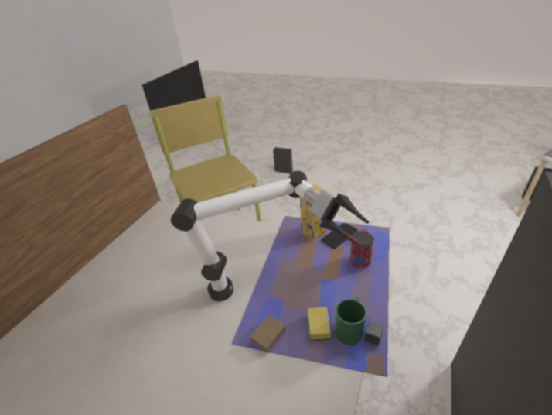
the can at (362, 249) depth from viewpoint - 1.05 meters.
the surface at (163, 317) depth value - 1.01 meters.
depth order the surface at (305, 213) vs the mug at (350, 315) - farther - The surface at (305, 213).
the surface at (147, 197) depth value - 1.46 meters.
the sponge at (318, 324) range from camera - 0.91 meters.
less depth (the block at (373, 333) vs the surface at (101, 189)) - The block at (373, 333).
